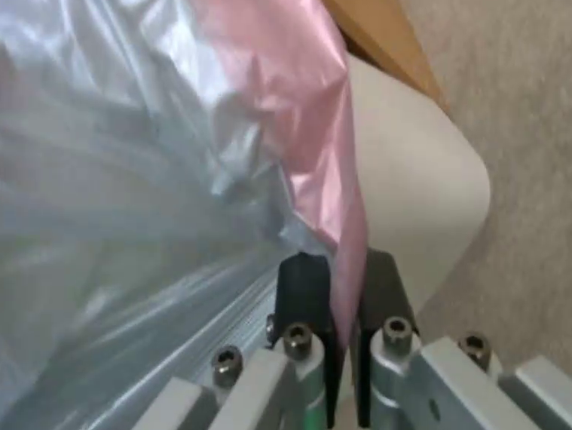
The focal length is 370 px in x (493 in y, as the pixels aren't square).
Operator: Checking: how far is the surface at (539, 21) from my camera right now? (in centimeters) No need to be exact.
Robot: 40 cm
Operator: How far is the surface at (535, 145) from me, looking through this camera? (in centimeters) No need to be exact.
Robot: 37 cm
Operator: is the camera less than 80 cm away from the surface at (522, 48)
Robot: yes
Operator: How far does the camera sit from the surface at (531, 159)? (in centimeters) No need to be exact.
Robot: 37 cm
